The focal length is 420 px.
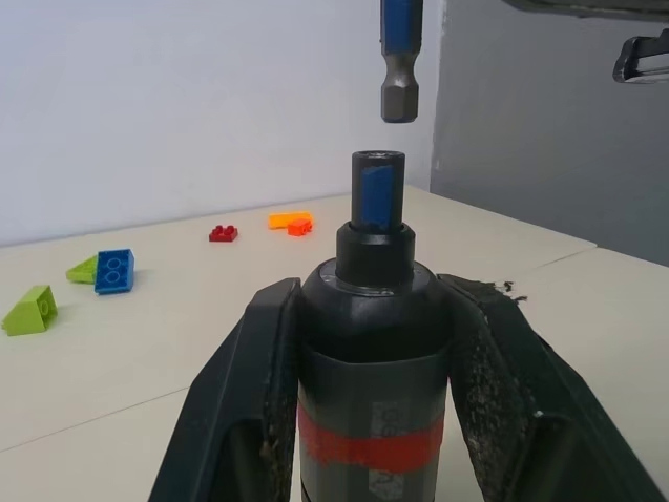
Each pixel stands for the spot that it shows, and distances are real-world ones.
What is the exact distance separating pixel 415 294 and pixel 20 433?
0.928 ft

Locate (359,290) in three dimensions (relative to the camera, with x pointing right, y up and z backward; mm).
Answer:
(5, -8, -82)

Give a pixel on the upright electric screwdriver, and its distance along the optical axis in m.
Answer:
[369, 347], 0.078 m

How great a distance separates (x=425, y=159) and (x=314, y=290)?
0.815 metres

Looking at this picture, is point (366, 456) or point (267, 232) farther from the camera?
point (267, 232)

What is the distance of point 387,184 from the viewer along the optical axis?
0.265ft

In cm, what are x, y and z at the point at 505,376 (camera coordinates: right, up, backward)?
(2.6, -1.9, -6.3)

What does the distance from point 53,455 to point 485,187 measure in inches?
28.40

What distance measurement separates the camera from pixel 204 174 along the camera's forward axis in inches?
25.11

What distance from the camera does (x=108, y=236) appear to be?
0.569 meters

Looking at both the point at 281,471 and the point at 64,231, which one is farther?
the point at 64,231

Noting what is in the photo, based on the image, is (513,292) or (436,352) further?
(513,292)

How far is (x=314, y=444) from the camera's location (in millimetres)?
90

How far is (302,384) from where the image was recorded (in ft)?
0.294

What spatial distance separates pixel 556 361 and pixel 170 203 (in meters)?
0.635

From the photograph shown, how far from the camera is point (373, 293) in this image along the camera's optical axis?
81 mm

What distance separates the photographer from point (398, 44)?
78mm

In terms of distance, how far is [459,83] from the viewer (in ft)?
2.516
